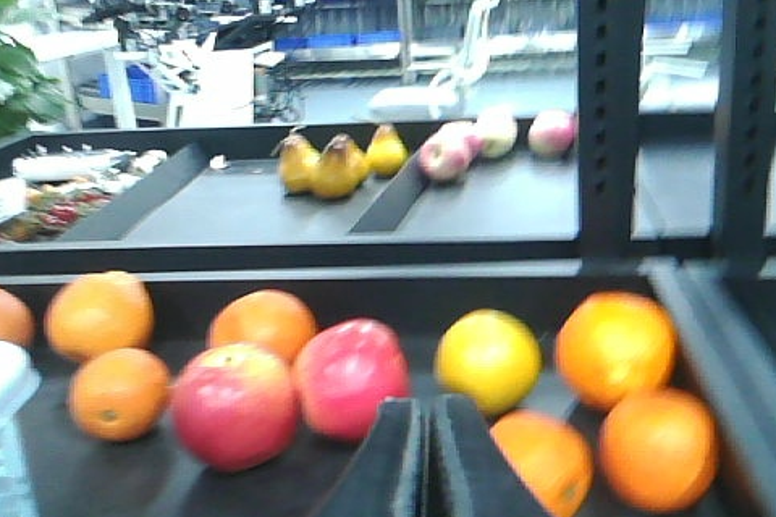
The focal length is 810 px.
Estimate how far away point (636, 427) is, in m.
0.53
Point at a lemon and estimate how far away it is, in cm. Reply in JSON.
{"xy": [487, 354], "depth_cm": 63.7}
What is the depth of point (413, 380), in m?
0.74
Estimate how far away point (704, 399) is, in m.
0.56
